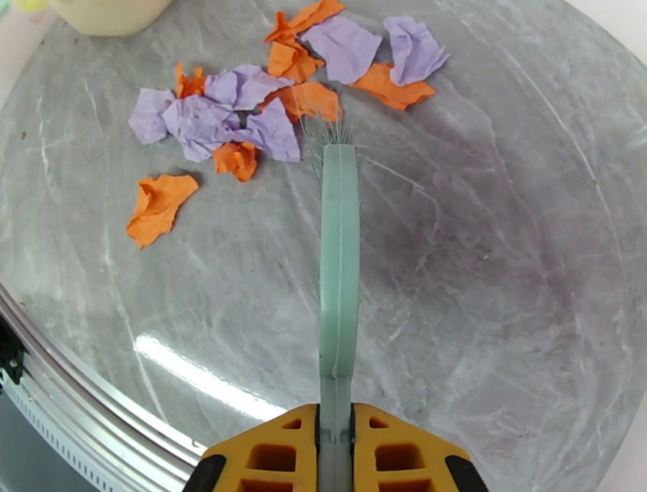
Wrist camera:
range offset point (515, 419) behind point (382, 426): 0.17 meters
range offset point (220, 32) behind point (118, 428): 0.04 meters
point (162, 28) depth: 0.31 meters
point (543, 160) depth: 0.28 meters
